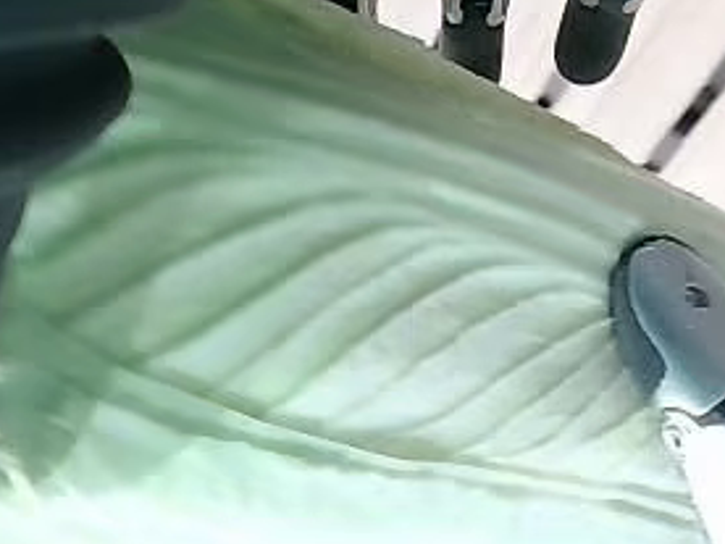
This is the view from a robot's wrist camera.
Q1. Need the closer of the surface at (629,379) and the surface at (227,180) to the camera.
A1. The surface at (227,180)

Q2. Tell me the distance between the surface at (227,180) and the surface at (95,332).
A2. 1.0 inches

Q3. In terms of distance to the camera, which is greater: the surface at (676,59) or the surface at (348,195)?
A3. The surface at (676,59)

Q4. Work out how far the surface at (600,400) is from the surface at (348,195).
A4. 2.0 inches

